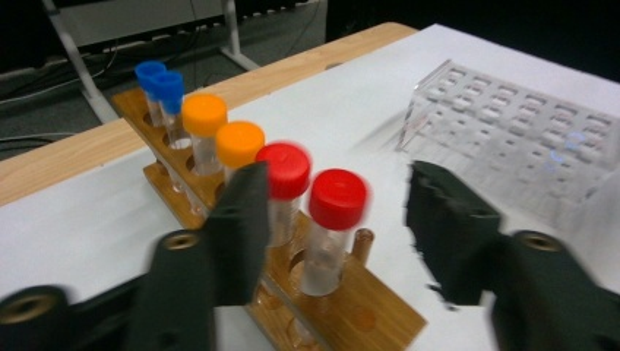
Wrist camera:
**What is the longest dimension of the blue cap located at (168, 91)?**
0.022 meters

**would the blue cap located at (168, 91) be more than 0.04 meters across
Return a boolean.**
False

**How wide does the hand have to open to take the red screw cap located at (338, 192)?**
0.018 meters

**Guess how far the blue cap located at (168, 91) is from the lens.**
0.172 meters

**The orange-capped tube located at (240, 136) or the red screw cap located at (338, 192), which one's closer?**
The red screw cap

